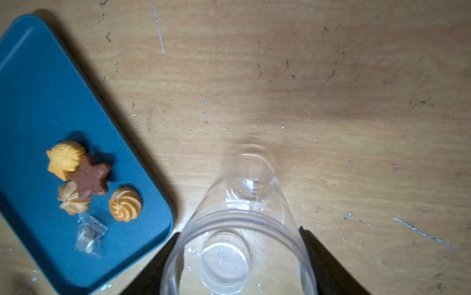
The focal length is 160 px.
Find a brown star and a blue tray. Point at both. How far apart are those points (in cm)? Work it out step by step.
Brown star: at (89, 176), depth ≈ 19.9 cm
Blue tray: at (51, 109), depth ≈ 21.6 cm
Offset in the image plane ≈ 10.3 cm
Depth offset = 21.6 - 19.9 = 1.7 cm
Total distance = sqrt(offset in the image plane^2 + depth offset^2) = sqrt(10.3^2 + 1.7^2) = 10.4 cm
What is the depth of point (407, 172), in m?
0.169
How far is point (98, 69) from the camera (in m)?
0.201
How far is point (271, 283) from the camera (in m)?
0.198
